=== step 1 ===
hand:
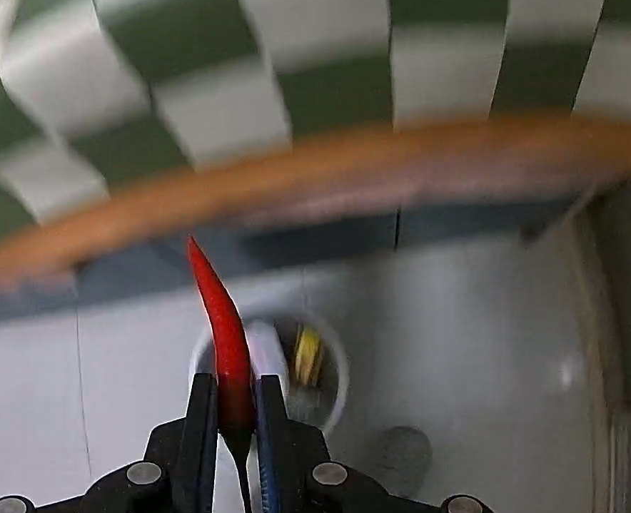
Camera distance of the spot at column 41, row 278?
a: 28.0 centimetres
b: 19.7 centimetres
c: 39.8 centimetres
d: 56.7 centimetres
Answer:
c: 39.8 centimetres
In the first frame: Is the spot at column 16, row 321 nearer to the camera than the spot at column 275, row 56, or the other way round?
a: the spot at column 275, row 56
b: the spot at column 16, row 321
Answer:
a: the spot at column 275, row 56
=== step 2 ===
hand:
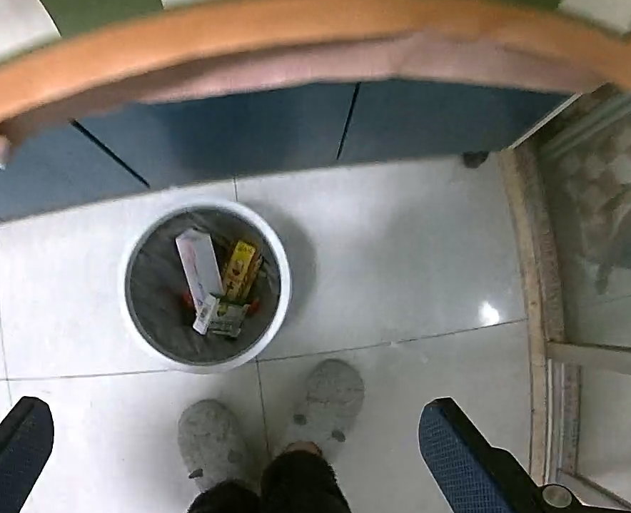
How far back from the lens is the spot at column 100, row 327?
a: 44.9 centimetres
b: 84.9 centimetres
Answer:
b: 84.9 centimetres
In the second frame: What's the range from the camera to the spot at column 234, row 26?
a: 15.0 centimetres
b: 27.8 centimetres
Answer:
b: 27.8 centimetres
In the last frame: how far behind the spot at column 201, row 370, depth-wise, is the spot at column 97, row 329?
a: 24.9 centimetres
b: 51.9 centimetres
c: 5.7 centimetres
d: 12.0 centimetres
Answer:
a: 24.9 centimetres
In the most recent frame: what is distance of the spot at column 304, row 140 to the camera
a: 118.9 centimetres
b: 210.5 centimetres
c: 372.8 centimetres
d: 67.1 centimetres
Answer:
d: 67.1 centimetres
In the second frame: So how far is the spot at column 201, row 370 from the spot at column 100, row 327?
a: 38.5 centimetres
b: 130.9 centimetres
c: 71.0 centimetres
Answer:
a: 38.5 centimetres
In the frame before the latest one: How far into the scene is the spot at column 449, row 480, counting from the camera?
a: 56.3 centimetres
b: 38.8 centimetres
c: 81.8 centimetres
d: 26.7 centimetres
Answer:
c: 81.8 centimetres
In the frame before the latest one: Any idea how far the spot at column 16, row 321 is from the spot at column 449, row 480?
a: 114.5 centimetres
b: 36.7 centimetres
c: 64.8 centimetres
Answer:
a: 114.5 centimetres
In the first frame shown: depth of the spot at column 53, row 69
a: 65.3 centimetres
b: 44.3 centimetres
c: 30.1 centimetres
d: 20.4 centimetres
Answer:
d: 20.4 centimetres
